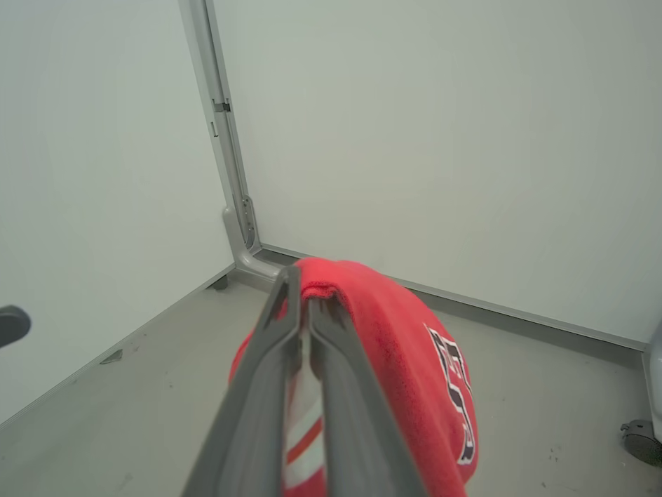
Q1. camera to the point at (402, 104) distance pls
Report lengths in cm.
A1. 68.9 centimeters

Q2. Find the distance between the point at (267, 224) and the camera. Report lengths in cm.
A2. 104.2 centimeters

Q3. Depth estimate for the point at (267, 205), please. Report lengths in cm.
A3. 100.1 centimeters

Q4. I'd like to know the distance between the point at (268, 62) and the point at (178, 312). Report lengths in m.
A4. 0.700 meters

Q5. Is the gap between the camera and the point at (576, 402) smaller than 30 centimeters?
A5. no

